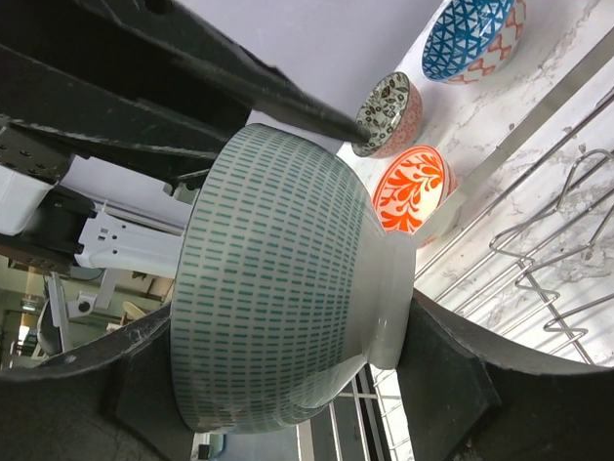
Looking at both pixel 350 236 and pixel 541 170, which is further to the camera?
pixel 541 170

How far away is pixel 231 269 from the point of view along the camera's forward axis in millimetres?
92

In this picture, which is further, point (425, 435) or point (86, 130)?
point (86, 130)

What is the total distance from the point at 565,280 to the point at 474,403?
0.893ft

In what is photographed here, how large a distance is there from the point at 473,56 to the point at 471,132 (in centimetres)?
9.4

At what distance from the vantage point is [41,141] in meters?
0.234

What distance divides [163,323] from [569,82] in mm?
239

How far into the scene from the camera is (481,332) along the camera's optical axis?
0.091 m

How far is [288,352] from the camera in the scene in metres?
0.098

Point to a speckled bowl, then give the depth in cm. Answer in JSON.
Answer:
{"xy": [390, 114], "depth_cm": 54.2}

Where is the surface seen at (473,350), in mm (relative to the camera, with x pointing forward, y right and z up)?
(78, 34, -25)

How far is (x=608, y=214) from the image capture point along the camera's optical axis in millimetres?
271

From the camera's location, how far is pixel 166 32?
12.4 centimetres

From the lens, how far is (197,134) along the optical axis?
13.0 centimetres

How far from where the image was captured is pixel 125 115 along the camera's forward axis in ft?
0.416

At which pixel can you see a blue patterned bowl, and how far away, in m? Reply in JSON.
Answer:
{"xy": [473, 36], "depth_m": 0.440}

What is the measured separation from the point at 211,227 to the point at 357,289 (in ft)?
0.148

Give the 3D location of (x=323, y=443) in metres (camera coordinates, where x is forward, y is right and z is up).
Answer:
(0.341, 0.015, -0.192)

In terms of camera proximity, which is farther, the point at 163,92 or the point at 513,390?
the point at 163,92
